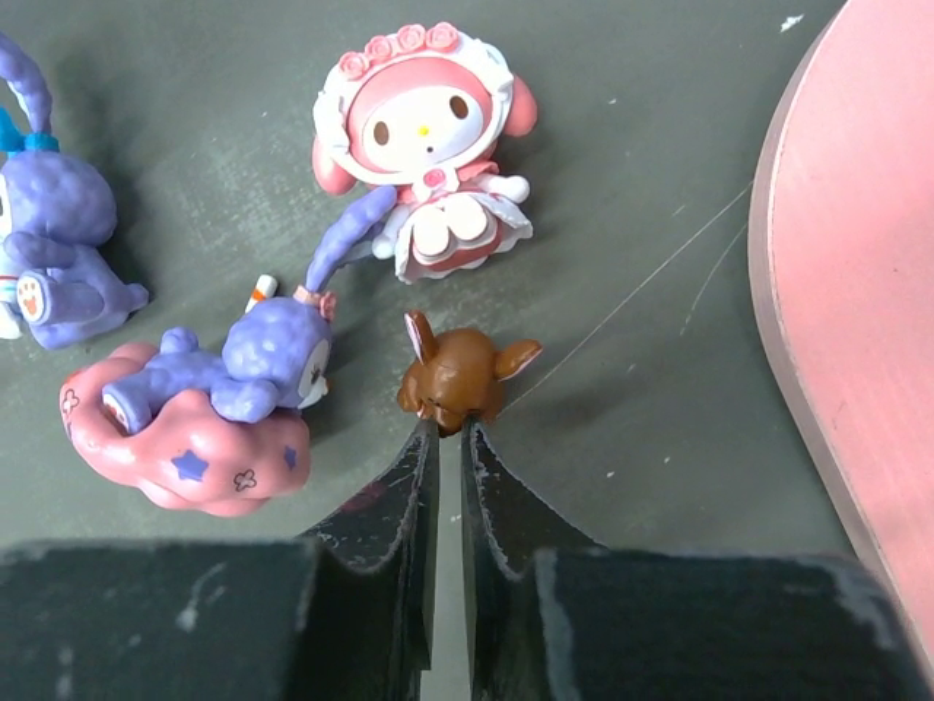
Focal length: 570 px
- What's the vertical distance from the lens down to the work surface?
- Approx. 170 mm.
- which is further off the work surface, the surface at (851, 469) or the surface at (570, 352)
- The surface at (851, 469).
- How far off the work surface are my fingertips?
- Approx. 24 mm.
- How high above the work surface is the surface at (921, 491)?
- Approx. 27 mm.
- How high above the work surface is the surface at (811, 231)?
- Approx. 28 mm.
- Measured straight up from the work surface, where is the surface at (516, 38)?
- Approx. 0 mm.
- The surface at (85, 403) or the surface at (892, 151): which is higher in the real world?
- The surface at (85, 403).
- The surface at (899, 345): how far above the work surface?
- Approx. 28 mm.
